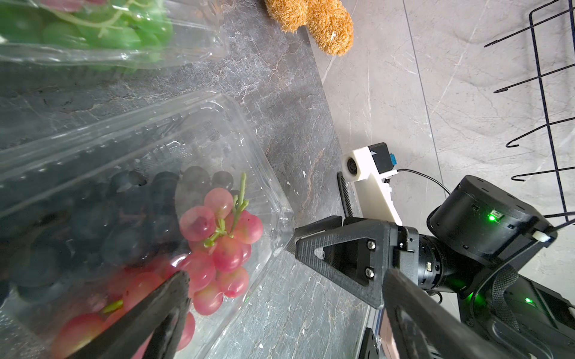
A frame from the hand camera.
Operator: How far does the hand have to reach forward to get level with the reddish grapes at (217,249), in centimeters?
Robot: 4.0 centimeters or so.
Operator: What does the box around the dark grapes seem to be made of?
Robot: Clear plastic
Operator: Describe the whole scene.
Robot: Clear plastic boxes holding red, dark and green grapes sit on a grey, marbled surface. A black robot arm with a gripper and small green lights reaches in from the right, and the dark tips of another gripper show at the bottom edge. Fuzzy orange-brown objects are at the top, and a black wire rack is at the upper right.
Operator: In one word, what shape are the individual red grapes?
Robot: Round
